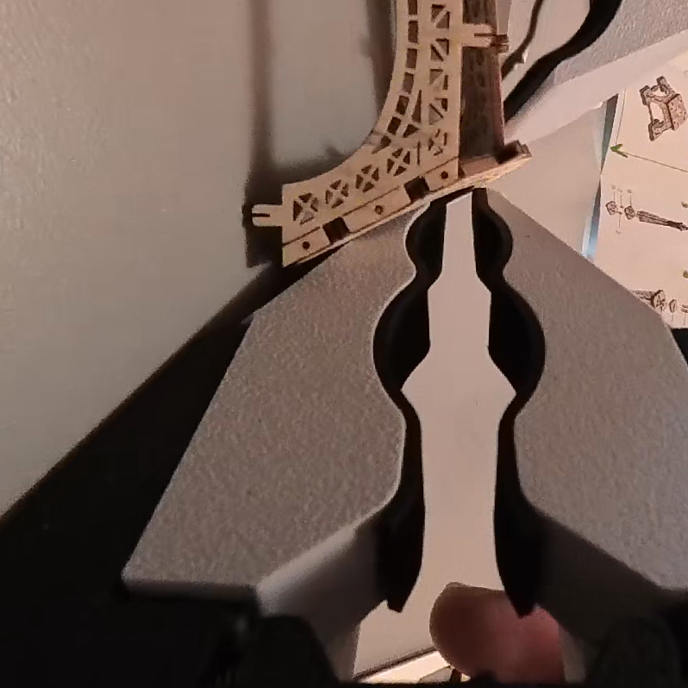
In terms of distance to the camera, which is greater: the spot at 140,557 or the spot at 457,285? spot at 457,285
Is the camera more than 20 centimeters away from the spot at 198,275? No.
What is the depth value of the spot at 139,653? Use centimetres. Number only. 6.6
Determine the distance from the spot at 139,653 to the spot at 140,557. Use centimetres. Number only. 0.9
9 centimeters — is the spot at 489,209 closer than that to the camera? No.
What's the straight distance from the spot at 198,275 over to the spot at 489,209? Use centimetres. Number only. 5.0
